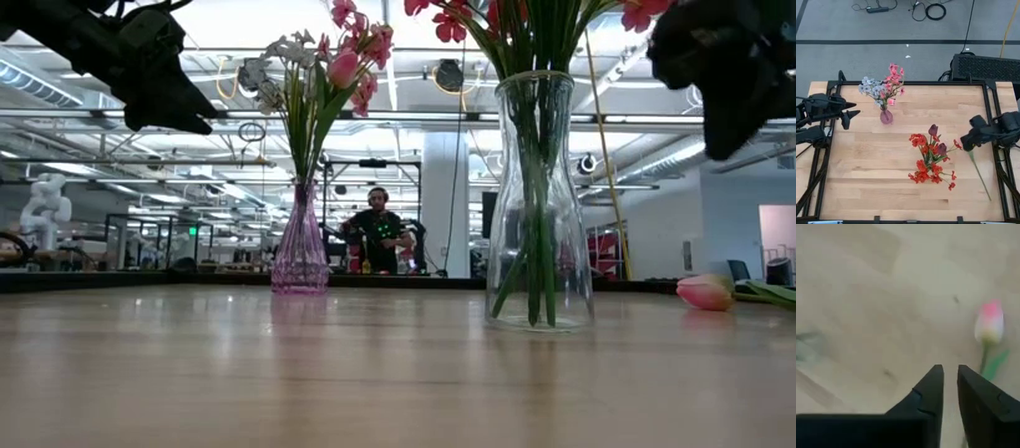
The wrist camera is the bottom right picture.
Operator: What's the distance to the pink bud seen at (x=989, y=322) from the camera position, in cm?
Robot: 21.9 cm
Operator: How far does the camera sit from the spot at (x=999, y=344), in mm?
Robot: 219 mm
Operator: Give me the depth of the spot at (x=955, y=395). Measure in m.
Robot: 0.240 m
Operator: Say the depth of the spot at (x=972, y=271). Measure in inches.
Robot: 8.8 in
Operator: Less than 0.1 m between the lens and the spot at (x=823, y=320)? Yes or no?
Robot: no
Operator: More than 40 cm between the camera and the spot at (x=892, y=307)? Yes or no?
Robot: no
